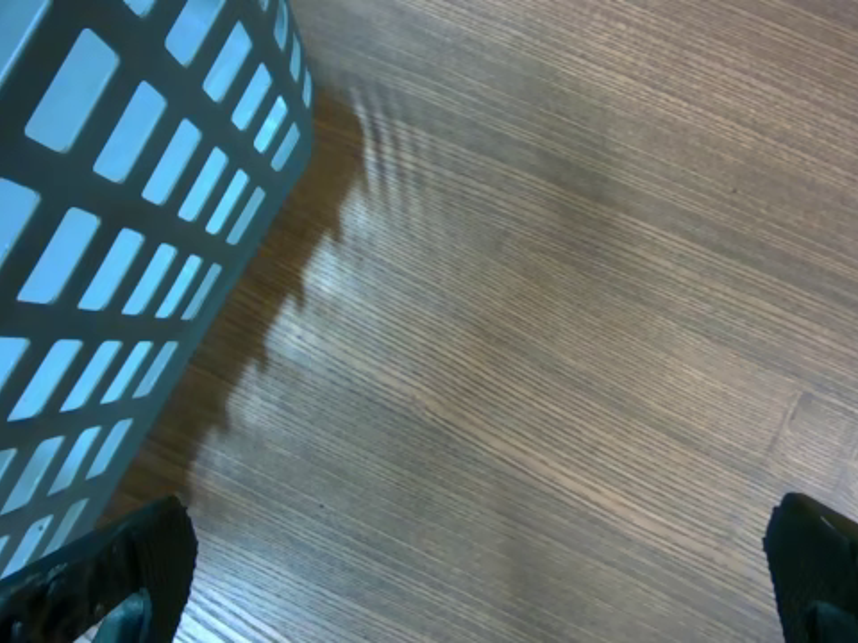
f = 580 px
| the basket at (72,213) along-axis offset from the fingertips | 2.7 inches. |
| Image vertical correction to aim the gripper at the basket at (72,213) | Up. |
| end effector lateral offset to the basket at (72,213) | Left by 4.0 inches. |
